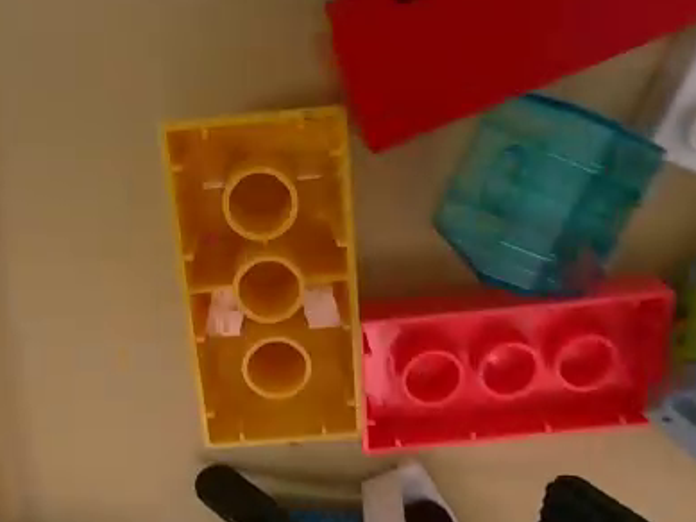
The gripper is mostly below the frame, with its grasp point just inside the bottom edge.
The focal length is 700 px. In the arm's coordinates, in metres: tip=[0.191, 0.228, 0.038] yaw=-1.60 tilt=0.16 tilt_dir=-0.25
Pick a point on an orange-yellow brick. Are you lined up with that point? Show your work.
Orange-yellow brick: pixel (328, 263)
Spot straight below the gripper: (256, 363)
Offset right in the image ≈ 0.014 m
Offset up in the image ≈ 0.021 m
Image right, in the arm's axes = (cos(yaw), sin(yaw)) = (cos(-1.60), sin(-1.60)) = (-0.029, -1.000)
Image up, in the arm's axes = (-sin(yaw), cos(yaw)) = (1.000, -0.029)
Move = offset right * image right + offset up * image up = 0.014 * (-0.029, -1.000) + 0.021 * (1.000, -0.029) = (0.021, -0.015) m
Target = tip + move = (0.191, 0.228) + (0.021, -0.015) = (0.212, 0.213) m
Length of the move = sqrt(0.021^2 + (-0.015)^2) = 0.026 m
Lined up (within 0.02 m)? 0.026 >= 0.02, so no
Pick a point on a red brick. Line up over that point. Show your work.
Red brick: pixel (516, 370)
Spot straight below the gripper: (256, 363)
Offset right in the image ≈ 0.057 m
Offset up in the image ≈ -0.006 m
Image right, in the arm's axes = (cos(yaw), sin(yaw)) = (cos(-1.60), sin(-1.60)) = (-0.029, -1.000)
Image up, in the arm's axes = (-sin(yaw), cos(yaw)) = (1.000, -0.029)
Move = offset right * image right + offset up * image up = 0.057 * (-0.029, -1.000) + (-0.006) * (1.000, -0.029) = (-0.008, -0.057) m
Target = tip + move = (0.191, 0.228) + (-0.008, -0.057) = (0.183, 0.171) m
Length of the move = sqrt((-0.008)^2 + (-0.057)^2) = 0.058 m
Lined up before the move (within 0.02 m)? 0.058 >= 0.02, so no
